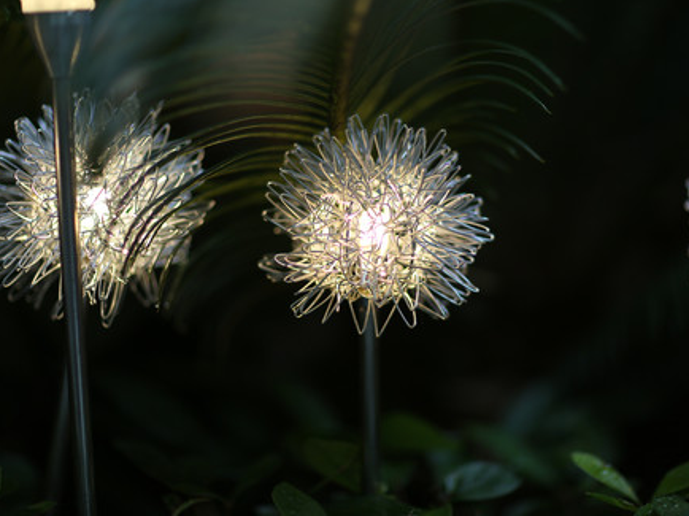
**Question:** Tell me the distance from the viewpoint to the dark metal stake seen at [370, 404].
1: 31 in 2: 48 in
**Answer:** 1

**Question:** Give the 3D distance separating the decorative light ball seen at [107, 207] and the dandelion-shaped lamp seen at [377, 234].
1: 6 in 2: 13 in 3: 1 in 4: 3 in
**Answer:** 1

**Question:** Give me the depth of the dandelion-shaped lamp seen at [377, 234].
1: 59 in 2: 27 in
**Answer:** 2

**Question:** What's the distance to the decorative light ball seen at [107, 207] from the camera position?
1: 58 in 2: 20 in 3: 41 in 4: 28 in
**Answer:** 4

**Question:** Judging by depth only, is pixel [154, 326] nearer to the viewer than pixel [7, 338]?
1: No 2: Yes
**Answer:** 1

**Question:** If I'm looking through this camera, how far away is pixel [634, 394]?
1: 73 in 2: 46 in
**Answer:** 2

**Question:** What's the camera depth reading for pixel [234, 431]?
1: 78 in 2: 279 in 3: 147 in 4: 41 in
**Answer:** 4

